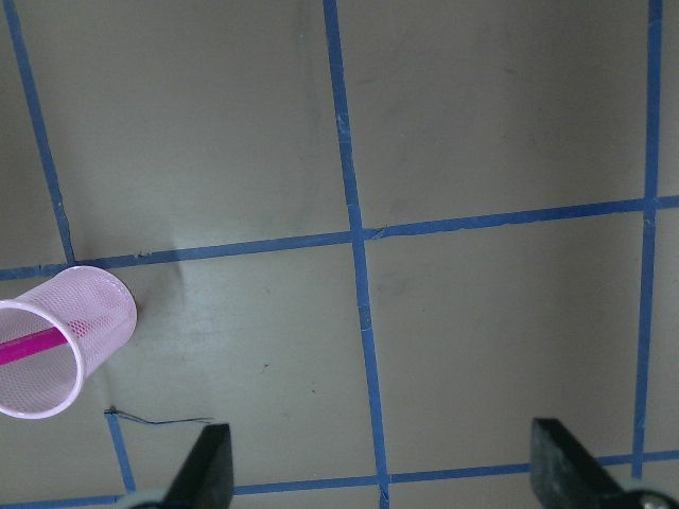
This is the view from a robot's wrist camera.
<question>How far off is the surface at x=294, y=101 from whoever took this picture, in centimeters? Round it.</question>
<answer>I'd say 38 centimeters.</answer>
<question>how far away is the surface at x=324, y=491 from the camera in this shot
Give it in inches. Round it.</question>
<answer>The depth is 19 inches.</answer>
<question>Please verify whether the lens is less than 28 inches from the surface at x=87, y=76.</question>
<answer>yep</answer>
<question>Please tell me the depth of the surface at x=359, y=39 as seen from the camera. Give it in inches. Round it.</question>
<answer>The surface at x=359, y=39 sits about 15 inches away.</answer>
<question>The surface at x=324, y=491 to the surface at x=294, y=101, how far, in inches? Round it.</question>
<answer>Close to 14 inches.</answer>
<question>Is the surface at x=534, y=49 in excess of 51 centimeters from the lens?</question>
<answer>nope</answer>
